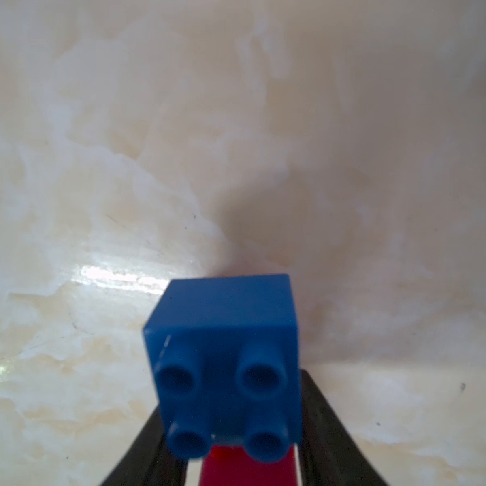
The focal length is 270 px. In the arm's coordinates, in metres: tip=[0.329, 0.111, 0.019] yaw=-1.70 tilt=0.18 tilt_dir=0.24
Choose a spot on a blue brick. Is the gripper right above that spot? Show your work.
Blue brick: at (220, 331)
Where the gripper would land: (246, 363)
Gap right in the image ≈ -0.003 m
Gap up in the image ≈ 0.042 m
Image right, in the arm's axes = (cos(yaw), sin(yaw)) = (cos(-1.70), sin(-1.70)) = (-0.129, -0.992)
Image up, in the arm's axes = (-sin(yaw), cos(yaw)) = (0.992, -0.129)
Move = gap right × image right + gap up × image up = -0.003 × (-0.129, -0.992) + 0.042 × (0.992, -0.129) = (0.042, -0.002) m
Target = tip + move = (0.329, 0.111) + (0.042, -0.002) = (0.371, 0.109) m
Distance to move = √(0.042² + (-0.002)²) = 0.042 m
Lined up (within 0.02 m)? 0.042 ≥ 0.02, so no
